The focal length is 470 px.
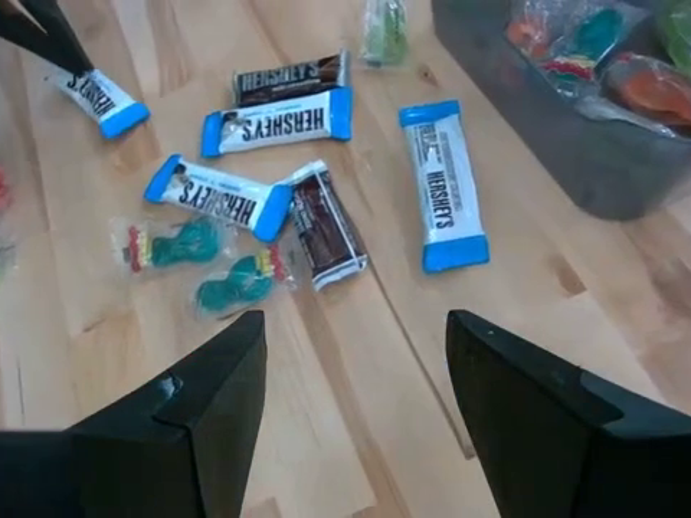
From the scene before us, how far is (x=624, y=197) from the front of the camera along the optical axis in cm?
20.9

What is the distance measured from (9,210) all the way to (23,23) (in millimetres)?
120

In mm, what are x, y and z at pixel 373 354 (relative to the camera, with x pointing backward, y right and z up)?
(-232, 13, -47)

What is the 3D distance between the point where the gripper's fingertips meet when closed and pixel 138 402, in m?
0.058

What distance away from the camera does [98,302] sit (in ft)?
0.883

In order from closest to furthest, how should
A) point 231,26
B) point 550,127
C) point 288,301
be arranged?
point 550,127, point 288,301, point 231,26

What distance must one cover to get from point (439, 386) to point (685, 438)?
178mm

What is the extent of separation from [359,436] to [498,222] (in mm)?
128

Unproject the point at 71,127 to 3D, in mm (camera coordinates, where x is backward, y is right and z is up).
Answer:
(-324, -196, 94)

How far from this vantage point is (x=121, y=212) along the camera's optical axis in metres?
0.290

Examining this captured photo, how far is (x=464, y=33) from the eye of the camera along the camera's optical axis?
257mm

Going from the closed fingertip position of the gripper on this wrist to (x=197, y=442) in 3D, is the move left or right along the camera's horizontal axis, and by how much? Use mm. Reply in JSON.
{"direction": "left", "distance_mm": 24}

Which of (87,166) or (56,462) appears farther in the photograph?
(87,166)

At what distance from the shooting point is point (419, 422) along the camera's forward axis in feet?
0.715

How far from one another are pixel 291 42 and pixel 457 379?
0.919 ft

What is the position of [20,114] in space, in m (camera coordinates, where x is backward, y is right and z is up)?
(-0.339, -0.245, 0.109)

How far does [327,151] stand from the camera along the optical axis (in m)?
0.279

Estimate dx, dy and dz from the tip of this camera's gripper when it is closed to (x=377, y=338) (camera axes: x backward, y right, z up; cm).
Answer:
(-12.5, 1.0, -2.2)

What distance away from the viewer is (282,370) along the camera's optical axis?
23.7 cm

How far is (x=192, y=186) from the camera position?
0.904ft

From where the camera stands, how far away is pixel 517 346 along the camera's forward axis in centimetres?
8.8

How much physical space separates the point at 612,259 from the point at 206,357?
0.703 feet

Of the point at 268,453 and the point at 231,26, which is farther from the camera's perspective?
the point at 231,26

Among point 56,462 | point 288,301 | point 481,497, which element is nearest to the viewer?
point 56,462

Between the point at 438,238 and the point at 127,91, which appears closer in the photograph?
the point at 438,238

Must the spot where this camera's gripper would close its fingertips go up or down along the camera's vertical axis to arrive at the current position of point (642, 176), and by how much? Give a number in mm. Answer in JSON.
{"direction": "up", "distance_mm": 50}

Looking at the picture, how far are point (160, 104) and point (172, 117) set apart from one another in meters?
0.017
